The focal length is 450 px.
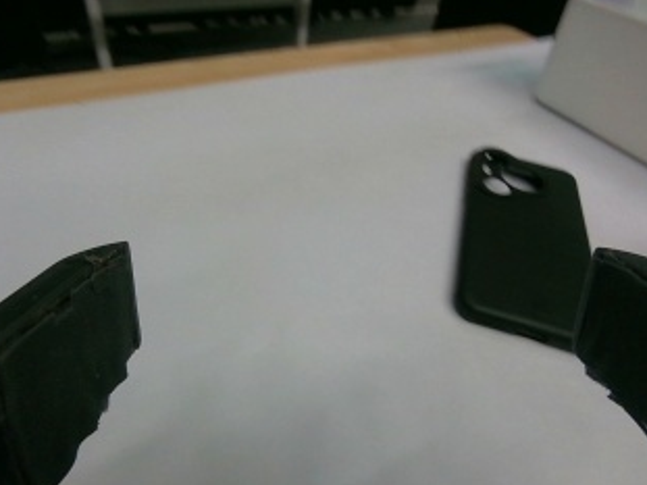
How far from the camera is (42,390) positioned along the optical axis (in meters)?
0.062

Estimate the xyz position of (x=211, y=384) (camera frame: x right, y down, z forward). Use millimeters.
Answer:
(-48, 61, 193)

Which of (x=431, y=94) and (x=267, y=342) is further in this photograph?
(x=431, y=94)

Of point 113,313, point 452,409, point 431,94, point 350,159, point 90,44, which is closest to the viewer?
point 113,313

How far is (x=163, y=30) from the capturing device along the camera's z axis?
204.3 centimetres

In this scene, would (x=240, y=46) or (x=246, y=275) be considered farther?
(x=240, y=46)

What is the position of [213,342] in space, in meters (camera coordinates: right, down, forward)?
(-0.051, 0.046, 0.208)

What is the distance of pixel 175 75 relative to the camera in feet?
1.427

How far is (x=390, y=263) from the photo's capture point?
25.8 centimetres

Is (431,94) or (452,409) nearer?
(452,409)

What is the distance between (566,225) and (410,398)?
16.5cm

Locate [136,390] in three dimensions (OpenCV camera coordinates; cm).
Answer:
(-7.8, 6.2, 18.6)

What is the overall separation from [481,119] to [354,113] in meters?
0.115

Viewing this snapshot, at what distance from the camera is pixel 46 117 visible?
324mm

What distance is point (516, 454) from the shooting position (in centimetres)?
18.6

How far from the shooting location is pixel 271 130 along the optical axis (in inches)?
13.66

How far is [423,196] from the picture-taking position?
1.010ft

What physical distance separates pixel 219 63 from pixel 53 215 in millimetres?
276

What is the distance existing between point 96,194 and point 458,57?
1.350 ft

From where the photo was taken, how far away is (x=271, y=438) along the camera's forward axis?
17.9 cm

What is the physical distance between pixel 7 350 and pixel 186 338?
15.6 centimetres

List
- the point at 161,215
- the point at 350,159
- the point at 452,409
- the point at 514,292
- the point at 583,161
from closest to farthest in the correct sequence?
the point at 452,409
the point at 514,292
the point at 161,215
the point at 350,159
the point at 583,161

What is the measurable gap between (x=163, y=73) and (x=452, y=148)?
283 mm
